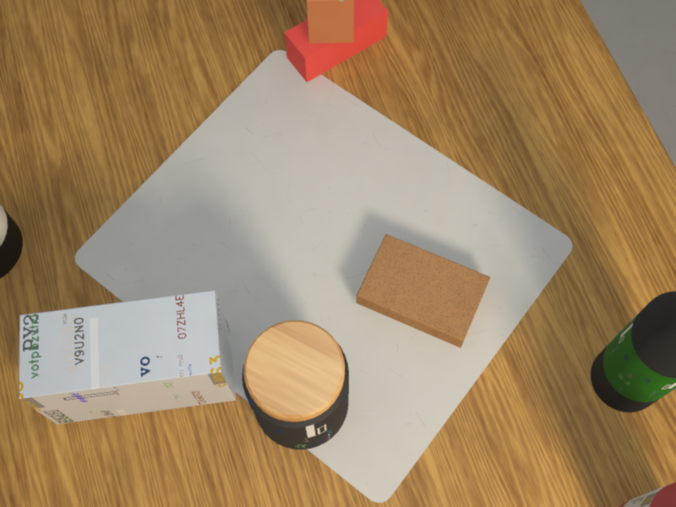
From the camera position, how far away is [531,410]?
729 millimetres

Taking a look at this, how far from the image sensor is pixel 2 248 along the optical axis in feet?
2.477

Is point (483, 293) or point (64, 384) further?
point (483, 293)

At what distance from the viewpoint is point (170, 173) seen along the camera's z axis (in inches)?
32.29

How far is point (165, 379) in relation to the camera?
645 millimetres

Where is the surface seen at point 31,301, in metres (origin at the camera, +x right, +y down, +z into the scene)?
(-0.279, 0.043, 0.772)

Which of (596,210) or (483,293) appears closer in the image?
(483,293)

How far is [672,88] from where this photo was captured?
190.3 cm

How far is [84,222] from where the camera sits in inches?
31.59

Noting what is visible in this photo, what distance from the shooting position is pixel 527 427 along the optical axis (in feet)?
2.373

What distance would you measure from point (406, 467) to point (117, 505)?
242mm

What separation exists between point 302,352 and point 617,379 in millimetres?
257

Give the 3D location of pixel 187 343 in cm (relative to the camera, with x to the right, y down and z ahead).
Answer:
(-11.6, 7.0, 65.4)

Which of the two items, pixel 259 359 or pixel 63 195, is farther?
pixel 63 195

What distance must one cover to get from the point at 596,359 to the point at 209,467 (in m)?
0.343

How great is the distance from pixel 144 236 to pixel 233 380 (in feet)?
0.547

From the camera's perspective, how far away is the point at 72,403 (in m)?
0.671
